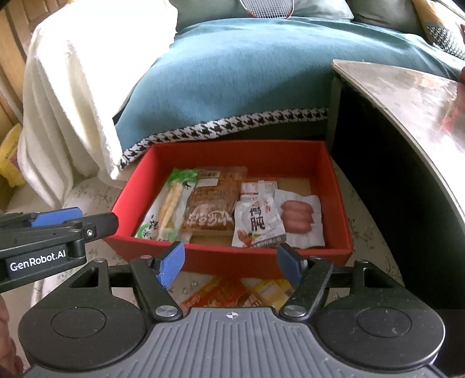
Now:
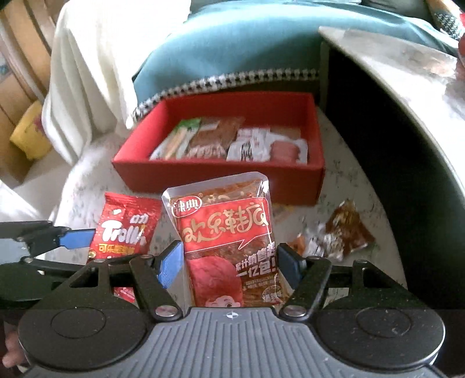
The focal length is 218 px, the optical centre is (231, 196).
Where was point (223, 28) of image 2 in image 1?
[221, 60]
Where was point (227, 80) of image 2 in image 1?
[228, 125]
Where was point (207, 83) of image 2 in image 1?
[204, 129]
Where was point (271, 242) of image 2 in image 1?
hidden
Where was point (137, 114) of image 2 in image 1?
[123, 162]
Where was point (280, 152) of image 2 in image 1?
[293, 217]
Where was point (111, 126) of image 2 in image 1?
[94, 171]
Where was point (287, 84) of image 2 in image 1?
[293, 125]
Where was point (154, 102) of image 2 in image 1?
[141, 147]
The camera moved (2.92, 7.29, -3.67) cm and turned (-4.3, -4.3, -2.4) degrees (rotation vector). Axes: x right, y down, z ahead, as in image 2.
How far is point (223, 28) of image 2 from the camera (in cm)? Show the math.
Match in image 1: (221, 60)
Lens distortion: too large to triangulate
Depth by eye ≈ 30.4 cm
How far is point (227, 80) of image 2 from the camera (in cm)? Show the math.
Match in image 1: (228, 125)
Lens distortion: too large to triangulate
Depth by eye ≈ 33.6 cm
